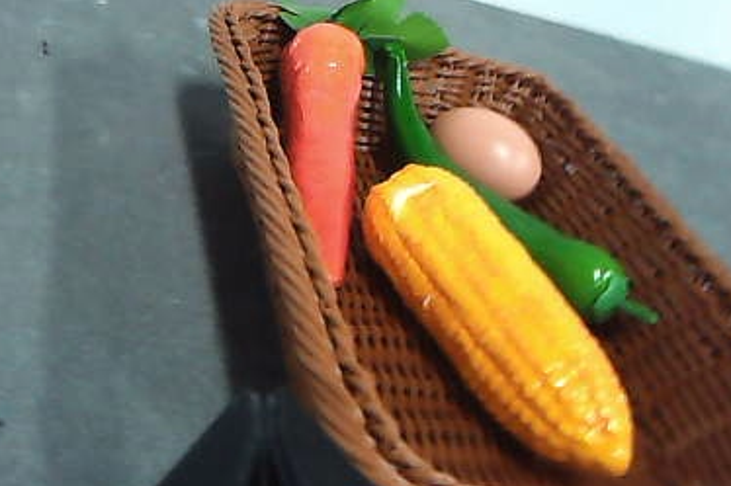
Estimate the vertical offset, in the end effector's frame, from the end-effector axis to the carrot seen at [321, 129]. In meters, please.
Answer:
Down 0.030 m
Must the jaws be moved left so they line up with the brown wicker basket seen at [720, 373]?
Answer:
No
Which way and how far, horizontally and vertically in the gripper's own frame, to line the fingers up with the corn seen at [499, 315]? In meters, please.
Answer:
Right 0.077 m, down 0.068 m
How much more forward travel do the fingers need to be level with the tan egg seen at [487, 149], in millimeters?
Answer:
298 mm
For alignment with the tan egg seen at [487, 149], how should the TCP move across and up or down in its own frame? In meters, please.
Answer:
Right 0.105 m, down 0.054 m
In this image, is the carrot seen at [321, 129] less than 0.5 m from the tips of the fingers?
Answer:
Yes
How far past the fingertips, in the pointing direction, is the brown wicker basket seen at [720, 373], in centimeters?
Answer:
17.7 cm
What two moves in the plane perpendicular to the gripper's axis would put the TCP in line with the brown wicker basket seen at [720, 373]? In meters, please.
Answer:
Right 0.165 m, down 0.102 m
